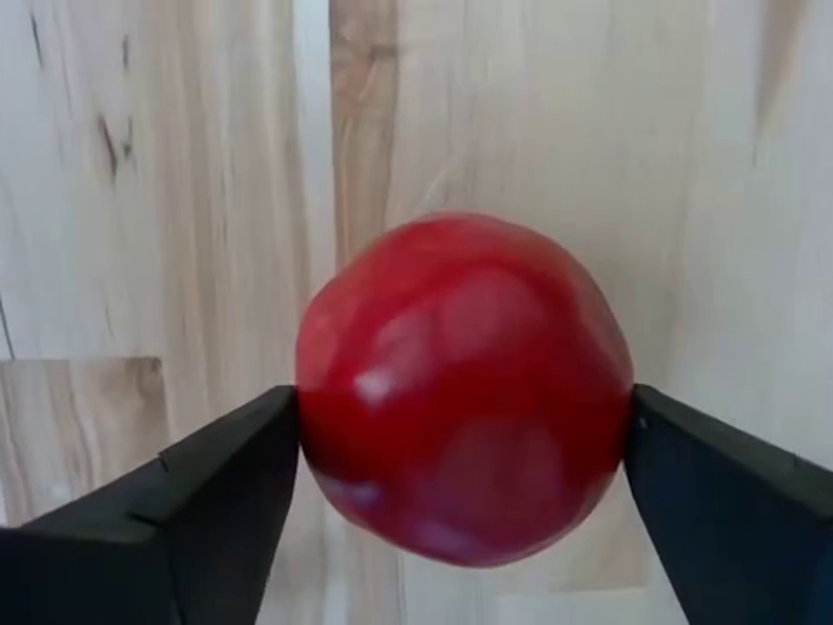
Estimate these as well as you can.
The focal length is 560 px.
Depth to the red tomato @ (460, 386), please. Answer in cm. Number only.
8.6
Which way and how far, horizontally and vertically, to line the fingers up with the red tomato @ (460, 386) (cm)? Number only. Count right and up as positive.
[-0.3, 1.6]
